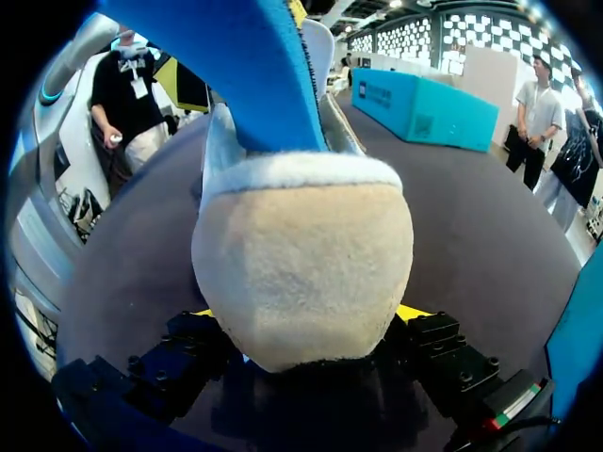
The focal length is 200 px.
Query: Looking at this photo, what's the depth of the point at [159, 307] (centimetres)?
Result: 12.5 centimetres
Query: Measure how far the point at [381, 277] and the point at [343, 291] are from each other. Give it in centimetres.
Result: 1.2 centimetres
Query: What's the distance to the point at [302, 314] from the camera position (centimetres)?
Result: 5.4 centimetres
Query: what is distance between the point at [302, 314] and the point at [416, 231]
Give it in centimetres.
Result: 16.4 centimetres
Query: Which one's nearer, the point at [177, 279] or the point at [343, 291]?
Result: the point at [343, 291]
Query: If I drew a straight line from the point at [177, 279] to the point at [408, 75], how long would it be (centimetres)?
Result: 45.6 centimetres
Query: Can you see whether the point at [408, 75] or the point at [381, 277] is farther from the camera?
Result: the point at [408, 75]
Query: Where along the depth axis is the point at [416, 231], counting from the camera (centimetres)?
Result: 17.9 centimetres
